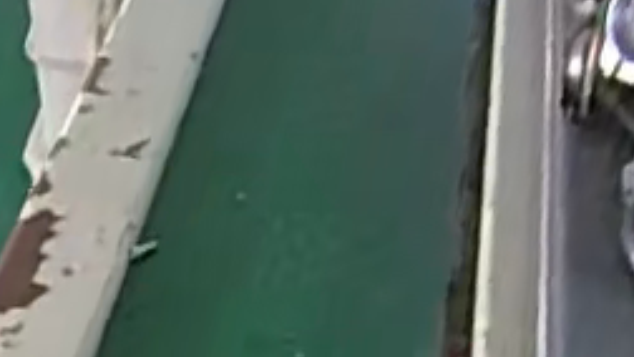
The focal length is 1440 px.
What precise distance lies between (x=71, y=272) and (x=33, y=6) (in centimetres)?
73.2

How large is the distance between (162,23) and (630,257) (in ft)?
0.821

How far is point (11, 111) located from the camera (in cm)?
125.7

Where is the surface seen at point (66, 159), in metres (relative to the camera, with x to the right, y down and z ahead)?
(-0.088, -0.007, 0.501)

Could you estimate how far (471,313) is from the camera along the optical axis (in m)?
0.466

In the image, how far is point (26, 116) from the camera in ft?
4.144

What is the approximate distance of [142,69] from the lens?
1.828 ft

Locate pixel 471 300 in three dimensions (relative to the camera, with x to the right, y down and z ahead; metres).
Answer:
(0.050, 0.040, 0.472)

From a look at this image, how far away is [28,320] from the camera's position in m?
0.420

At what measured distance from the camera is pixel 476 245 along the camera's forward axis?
0.499 m

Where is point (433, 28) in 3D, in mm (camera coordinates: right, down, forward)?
(71, -92, 903)

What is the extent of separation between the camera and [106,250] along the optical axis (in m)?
0.458

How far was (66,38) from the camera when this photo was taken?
1177 millimetres

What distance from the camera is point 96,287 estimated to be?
0.440m
